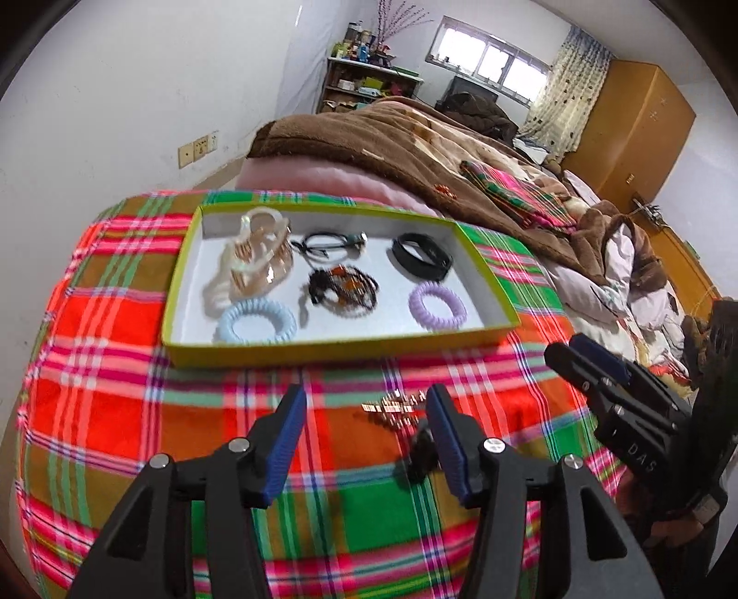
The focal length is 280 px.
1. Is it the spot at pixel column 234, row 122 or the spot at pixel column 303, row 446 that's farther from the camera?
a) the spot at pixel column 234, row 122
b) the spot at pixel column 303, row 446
a)
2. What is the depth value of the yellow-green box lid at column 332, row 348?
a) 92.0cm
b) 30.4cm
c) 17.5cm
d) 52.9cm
c)
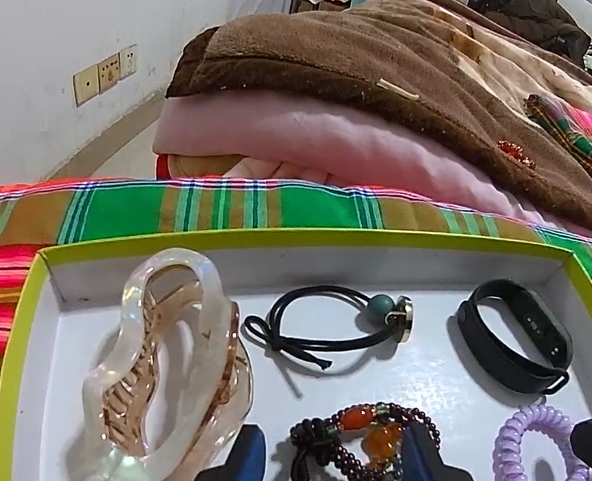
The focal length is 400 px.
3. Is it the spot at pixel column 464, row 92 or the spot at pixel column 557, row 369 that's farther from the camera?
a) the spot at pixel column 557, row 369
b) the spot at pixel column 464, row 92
b)
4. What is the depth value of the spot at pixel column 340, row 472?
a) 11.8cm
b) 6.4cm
a)
